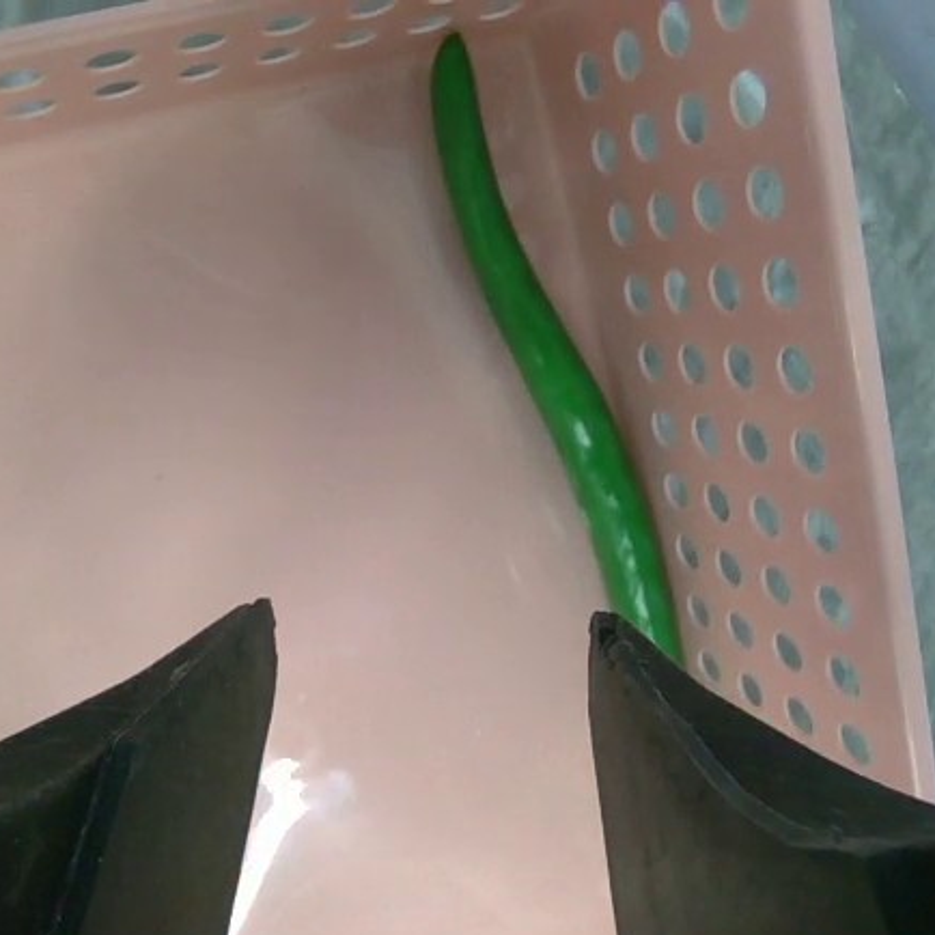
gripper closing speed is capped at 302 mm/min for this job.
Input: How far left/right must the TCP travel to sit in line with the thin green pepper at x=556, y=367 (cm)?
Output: right: 2.6
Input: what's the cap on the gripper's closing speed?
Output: it's capped at 302 mm/min.
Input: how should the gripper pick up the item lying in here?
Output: grip it gently across the middle so it doesn't get crushed or snapped.
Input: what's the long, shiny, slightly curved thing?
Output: a green chili pepper
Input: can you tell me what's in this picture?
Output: a long green pepper lies along the side of a pink plastic basket with holes in its walls, with two dark gripper fingers in front.
